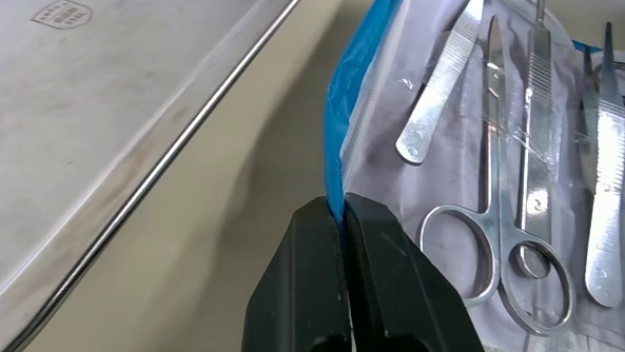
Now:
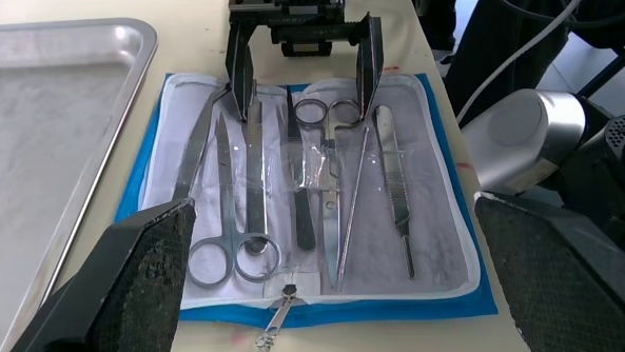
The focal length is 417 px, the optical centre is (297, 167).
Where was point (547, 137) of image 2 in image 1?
out of view
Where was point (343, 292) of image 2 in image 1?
out of view
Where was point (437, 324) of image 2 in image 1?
out of view
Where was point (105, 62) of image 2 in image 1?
out of view
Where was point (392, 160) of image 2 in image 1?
out of view
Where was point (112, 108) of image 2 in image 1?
out of view
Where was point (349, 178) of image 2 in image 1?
out of view
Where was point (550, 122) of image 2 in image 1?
out of view
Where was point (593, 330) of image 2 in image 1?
on the gripper
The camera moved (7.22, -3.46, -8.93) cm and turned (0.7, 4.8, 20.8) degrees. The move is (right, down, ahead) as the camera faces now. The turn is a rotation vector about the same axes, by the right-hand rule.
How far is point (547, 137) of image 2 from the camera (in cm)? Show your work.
Match in image 1: out of view, so can't triangulate
Estimated depth: about 38.4 cm
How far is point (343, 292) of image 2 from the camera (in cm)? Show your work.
Match in image 1: out of view, so can't triangulate
Estimated depth: about 19.1 cm
